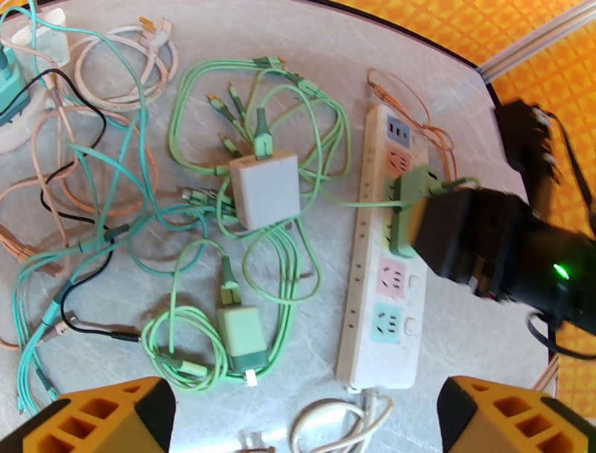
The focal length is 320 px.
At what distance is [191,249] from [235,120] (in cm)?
12.6

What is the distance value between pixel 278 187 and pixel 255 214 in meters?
0.027

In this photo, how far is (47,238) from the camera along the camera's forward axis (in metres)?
0.187

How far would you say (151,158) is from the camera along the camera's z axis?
23.8cm

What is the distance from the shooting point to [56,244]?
0.624ft

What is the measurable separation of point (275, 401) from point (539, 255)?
0.750 feet

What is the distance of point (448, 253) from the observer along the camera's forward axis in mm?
182

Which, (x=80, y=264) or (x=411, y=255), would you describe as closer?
(x=80, y=264)

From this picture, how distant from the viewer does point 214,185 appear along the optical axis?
0.852 feet

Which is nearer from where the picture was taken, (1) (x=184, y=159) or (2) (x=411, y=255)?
(1) (x=184, y=159)

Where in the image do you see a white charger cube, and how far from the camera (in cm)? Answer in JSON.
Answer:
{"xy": [264, 190], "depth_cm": 23.0}

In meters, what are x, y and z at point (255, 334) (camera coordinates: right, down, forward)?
(-0.030, 0.066, 0.207)

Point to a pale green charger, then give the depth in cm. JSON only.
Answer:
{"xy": [242, 335], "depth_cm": 20.3}

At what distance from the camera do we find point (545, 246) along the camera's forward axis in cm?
14.1

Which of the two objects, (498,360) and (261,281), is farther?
(498,360)

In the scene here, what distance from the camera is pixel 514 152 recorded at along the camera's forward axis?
171 millimetres

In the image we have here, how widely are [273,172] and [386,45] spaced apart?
0.367m

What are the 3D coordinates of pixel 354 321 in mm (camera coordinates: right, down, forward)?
(47, 71, 262)

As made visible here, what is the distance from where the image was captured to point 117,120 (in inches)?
9.09
